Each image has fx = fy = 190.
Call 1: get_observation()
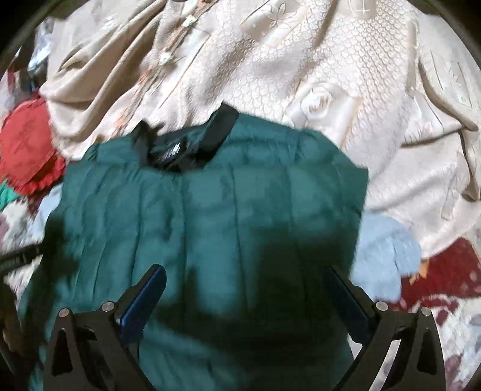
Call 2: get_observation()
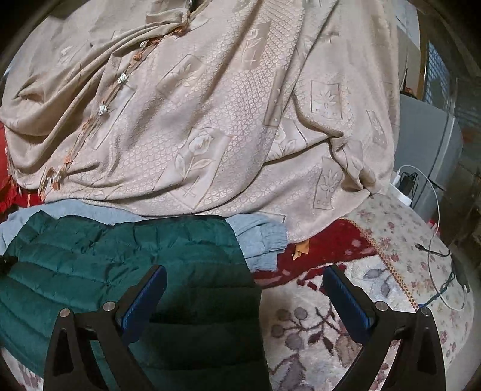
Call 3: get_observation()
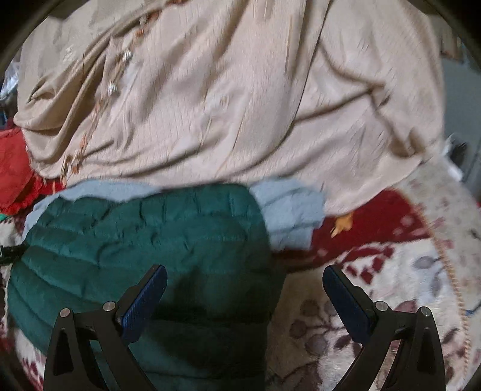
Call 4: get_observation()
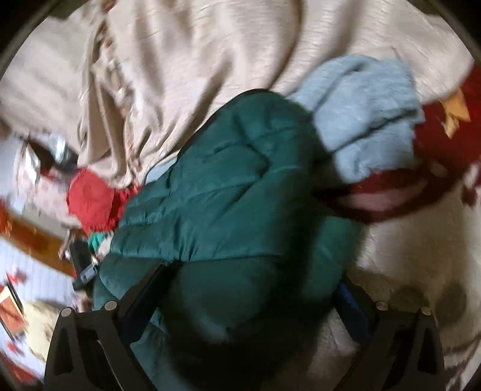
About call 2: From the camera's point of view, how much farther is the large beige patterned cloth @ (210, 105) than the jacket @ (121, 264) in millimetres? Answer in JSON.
{"result_mm": 177}
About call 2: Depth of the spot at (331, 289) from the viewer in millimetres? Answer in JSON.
{"result_mm": 94}
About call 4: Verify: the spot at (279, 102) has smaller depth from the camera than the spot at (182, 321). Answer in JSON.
{"result": false}
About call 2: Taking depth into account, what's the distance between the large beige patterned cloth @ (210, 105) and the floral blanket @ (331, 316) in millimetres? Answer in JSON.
{"result_mm": 495}
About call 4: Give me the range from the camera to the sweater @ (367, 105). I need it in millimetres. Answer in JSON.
{"result_mm": 90}
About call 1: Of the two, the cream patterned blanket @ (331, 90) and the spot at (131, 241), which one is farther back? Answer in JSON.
{"result": "cream patterned blanket @ (331, 90)"}
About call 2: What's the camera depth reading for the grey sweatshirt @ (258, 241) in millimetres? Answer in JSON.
{"result_mm": 337}
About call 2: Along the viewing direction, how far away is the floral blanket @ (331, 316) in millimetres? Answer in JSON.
{"result_mm": 266}
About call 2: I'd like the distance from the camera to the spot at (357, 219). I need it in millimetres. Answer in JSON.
{"result_mm": 393}
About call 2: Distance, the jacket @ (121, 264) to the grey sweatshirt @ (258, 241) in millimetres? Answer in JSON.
{"result_mm": 235}
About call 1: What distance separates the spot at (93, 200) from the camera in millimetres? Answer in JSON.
{"result_mm": 182}
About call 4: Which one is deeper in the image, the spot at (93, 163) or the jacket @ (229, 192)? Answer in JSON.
{"result": "spot at (93, 163)"}
